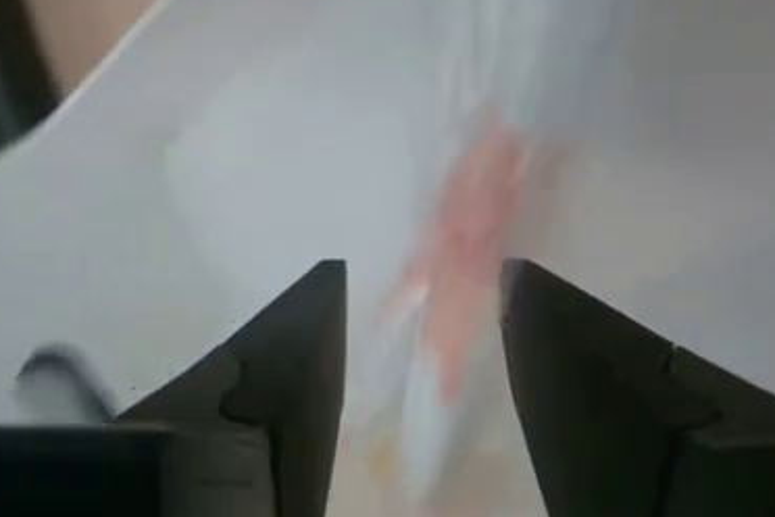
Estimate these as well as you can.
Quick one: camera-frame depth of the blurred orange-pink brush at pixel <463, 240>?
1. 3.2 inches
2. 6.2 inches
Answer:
2.
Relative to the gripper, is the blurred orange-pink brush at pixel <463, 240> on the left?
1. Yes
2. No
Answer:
2.
